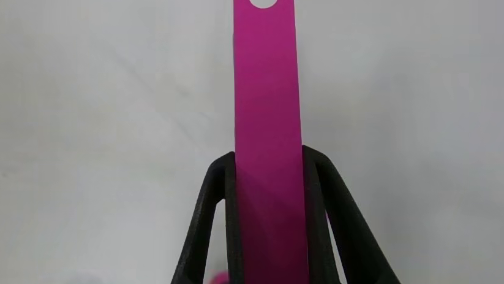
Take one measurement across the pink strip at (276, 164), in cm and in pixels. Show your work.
Actual size ≈ 2.0 cm
Edge pixels: (236, 166), (302, 163)
Size in pixels = sqrt((302 - 236)^2 + (166 - 163)^2) = 66 px
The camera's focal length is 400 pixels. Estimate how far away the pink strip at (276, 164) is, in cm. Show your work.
Distance from the camera = focal length * actual size / size in pixels = 400 * 2.0 / 66 = 12.1 cm
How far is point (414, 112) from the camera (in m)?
0.211
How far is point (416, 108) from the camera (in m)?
0.212
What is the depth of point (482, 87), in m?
0.214
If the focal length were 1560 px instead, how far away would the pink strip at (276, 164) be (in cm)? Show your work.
Distance from the camera = focal length * actual size / size in pixels = 1560 * 2.0 / 66 = 47.3 cm
